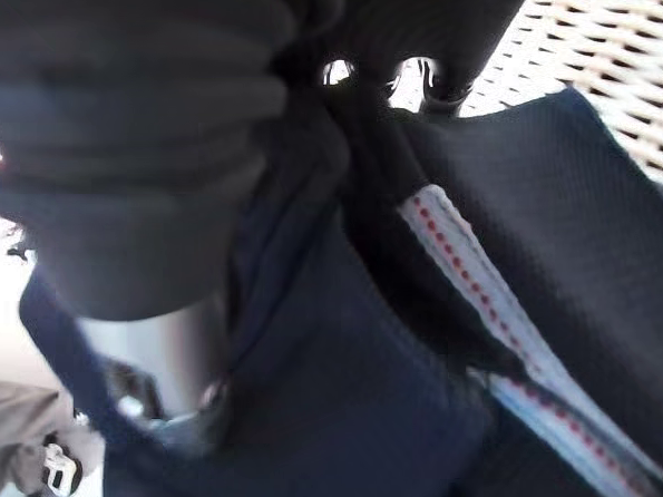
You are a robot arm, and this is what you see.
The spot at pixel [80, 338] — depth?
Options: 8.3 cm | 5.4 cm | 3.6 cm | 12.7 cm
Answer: 8.3 cm
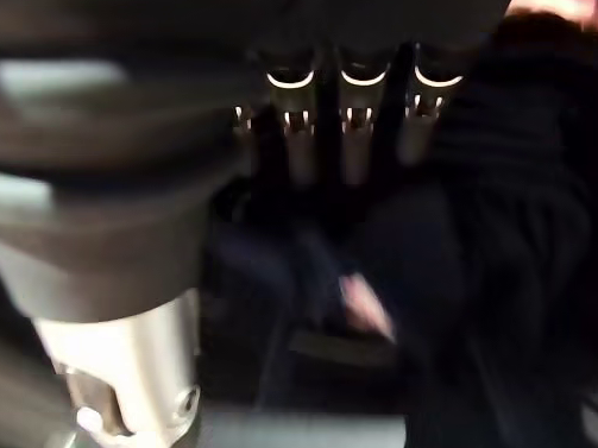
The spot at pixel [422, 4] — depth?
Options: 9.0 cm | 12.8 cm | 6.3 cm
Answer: 6.3 cm
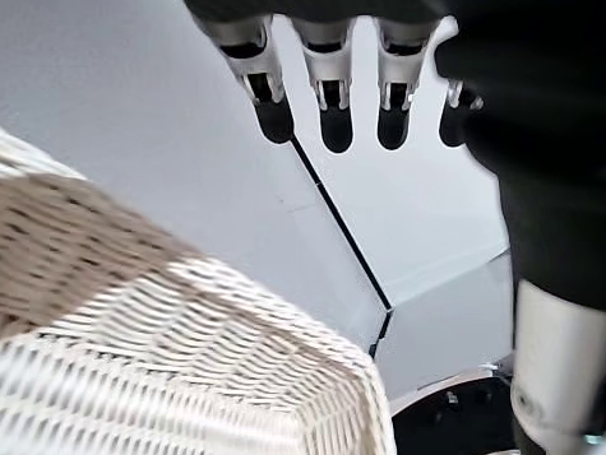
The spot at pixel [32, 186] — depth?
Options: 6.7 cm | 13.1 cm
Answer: 13.1 cm
